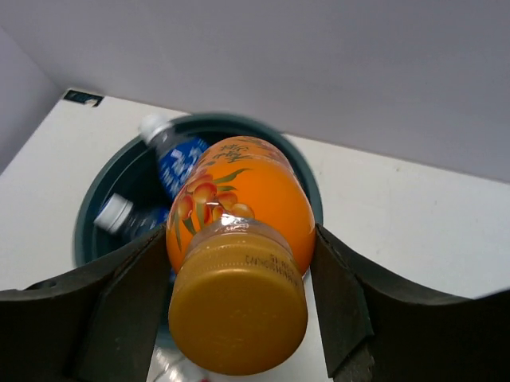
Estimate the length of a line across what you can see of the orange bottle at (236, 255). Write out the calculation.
Real size ≈ 5.7 cm
Edge pixels: (169, 255), (311, 255)
Size in the image = 311 - 169 = 142 px
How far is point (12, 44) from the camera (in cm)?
66.0
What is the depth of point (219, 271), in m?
0.081
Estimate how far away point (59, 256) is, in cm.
55.7
